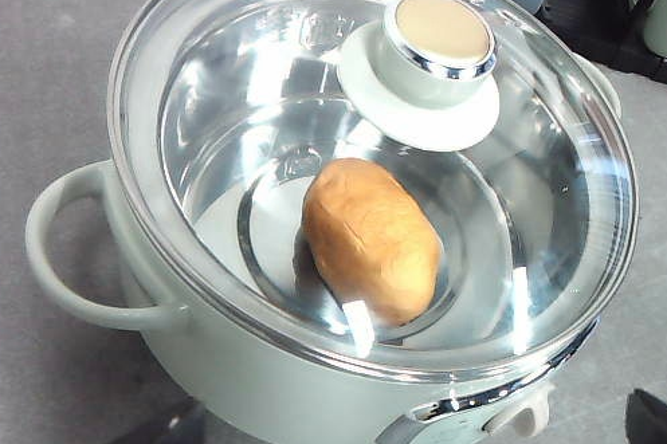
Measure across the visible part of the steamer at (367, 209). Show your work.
True size ≈ 22.7 cm
Endpoints: (111, 73), (593, 330)
Size in the image = √((593 - 111)² + (330 - 73)²) = 546 px
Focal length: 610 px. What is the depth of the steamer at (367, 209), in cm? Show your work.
Distance = focal length · true size / size in the image = 610 · 22.7 / 546 = 25.4 cm
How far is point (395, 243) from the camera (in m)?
0.295
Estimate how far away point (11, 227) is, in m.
0.347
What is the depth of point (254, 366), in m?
0.233
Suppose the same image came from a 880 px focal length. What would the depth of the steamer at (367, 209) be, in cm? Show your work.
Distance = focal length · true size / size in the image = 880 · 22.7 / 546 = 36.6 cm
